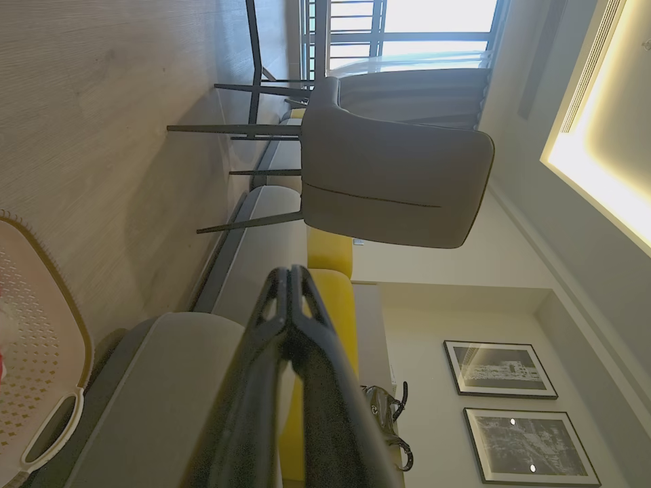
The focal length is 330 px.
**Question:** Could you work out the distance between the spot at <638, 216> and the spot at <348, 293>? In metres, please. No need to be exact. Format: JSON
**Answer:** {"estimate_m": 1.7}

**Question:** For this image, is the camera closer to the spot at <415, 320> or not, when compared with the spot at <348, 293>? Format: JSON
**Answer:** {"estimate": false}

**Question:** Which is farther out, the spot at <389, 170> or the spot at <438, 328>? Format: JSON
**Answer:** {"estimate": "spot at <438, 328>"}

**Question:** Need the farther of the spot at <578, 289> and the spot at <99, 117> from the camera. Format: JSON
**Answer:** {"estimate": "spot at <578, 289>"}

